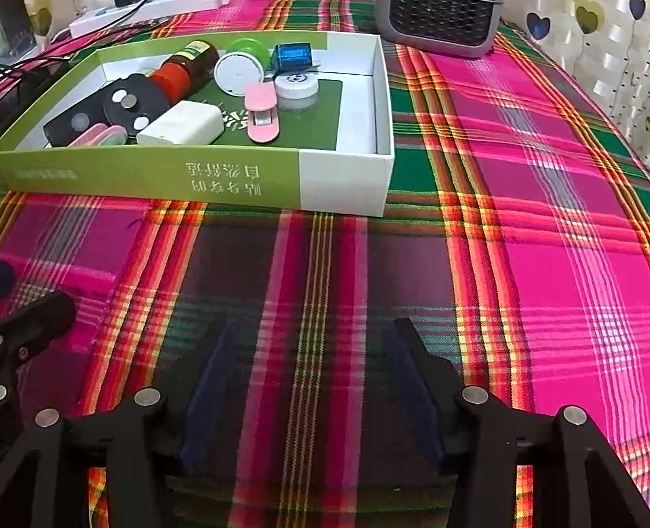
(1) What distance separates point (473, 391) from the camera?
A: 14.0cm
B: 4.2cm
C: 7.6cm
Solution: C
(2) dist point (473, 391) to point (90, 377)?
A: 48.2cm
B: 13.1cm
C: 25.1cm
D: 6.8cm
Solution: B
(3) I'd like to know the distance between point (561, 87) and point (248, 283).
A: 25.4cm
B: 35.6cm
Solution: B
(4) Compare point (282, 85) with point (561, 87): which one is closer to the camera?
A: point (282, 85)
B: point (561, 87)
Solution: A
